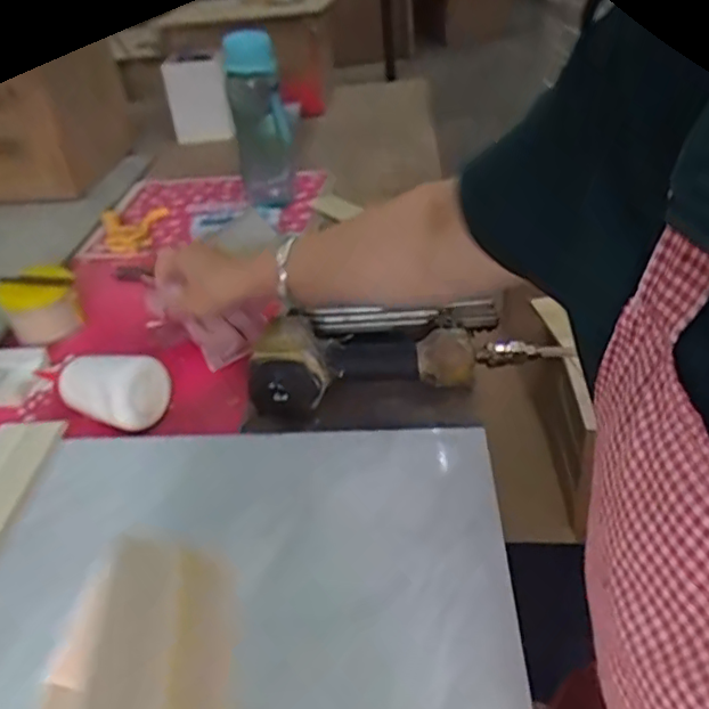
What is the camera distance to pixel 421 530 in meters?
0.48

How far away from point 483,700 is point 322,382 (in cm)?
28.7

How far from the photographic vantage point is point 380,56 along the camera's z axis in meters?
2.39

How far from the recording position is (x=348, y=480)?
0.52 m

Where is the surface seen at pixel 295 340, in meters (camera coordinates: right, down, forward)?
(-0.051, -0.012, 0.588)

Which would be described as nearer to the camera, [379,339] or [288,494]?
[288,494]

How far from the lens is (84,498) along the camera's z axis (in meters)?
0.52

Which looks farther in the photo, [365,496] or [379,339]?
[379,339]

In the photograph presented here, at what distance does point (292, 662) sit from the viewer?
0.39 metres

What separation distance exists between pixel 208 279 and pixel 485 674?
454 mm

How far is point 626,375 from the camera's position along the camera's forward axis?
24.9 cm

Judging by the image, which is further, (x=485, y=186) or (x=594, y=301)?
(x=485, y=186)

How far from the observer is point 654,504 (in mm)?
210

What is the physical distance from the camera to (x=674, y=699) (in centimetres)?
18.8

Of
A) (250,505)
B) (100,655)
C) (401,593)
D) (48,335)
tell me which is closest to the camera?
(100,655)

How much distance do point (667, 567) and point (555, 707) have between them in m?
0.27

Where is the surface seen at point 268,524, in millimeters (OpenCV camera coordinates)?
(-63, 124, 488)

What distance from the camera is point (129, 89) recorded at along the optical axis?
5.183ft

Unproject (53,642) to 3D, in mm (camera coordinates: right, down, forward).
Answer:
(-200, 190, 445)

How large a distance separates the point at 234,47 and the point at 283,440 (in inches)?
22.39

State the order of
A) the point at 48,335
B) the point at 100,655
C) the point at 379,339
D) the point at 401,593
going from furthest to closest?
the point at 48,335, the point at 379,339, the point at 401,593, the point at 100,655

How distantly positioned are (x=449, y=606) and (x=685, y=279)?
273 millimetres

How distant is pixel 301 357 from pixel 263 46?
0.54m
